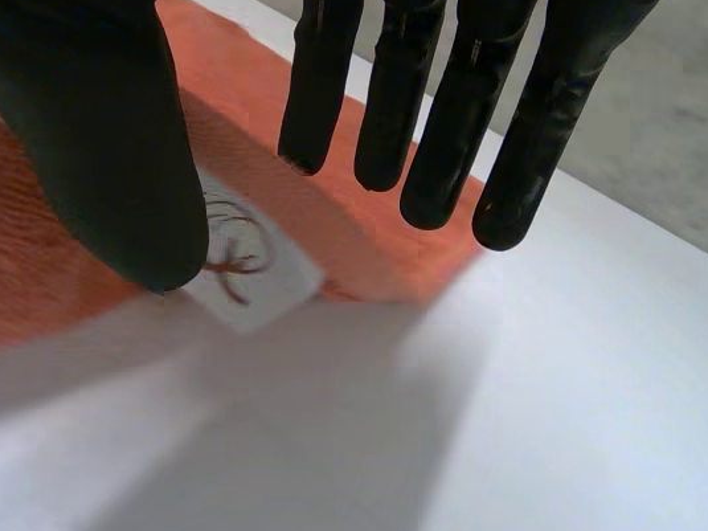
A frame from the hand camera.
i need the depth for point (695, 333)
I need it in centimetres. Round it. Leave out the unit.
36
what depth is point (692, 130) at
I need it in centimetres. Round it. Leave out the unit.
54
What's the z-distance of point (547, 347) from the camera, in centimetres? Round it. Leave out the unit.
26
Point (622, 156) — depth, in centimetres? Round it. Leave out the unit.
58
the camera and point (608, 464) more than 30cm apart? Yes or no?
No
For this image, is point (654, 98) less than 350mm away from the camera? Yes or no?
No
